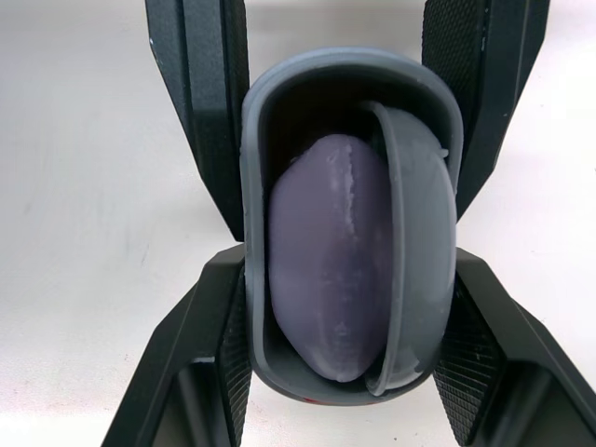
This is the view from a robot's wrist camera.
Where along the depth axis is the grey inner tray, counting from the camera? Use a full sentence. If it isn't there, say absent. The grey inner tray is at a depth of 0.055 metres.
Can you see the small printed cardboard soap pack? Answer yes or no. no
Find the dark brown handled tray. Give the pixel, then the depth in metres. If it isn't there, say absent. absent
Which is nearer to us in this shot, point (26,405) or the smooth purple soap bar? Use a full sentence. If it isn't there, say absent. Between point (26,405) and the smooth purple soap bar, the one closer to the camera is the smooth purple soap bar.
